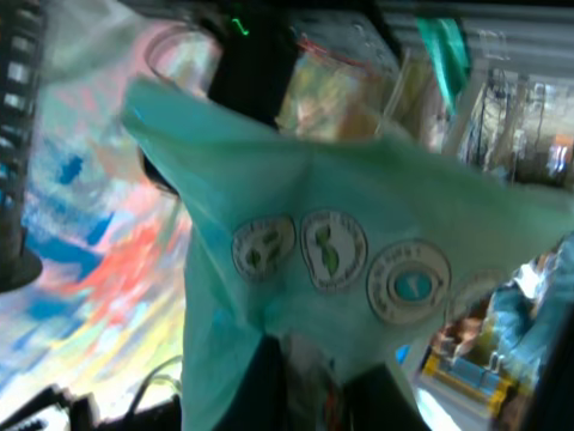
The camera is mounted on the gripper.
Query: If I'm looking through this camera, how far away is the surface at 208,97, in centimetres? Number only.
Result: 29.3
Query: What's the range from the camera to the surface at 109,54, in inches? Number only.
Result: 29.6
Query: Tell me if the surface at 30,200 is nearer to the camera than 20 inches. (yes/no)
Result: no
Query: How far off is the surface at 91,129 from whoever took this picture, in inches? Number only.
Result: 30.7
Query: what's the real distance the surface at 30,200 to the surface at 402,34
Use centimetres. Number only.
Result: 74.5
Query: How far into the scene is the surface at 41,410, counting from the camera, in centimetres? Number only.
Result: 37.6
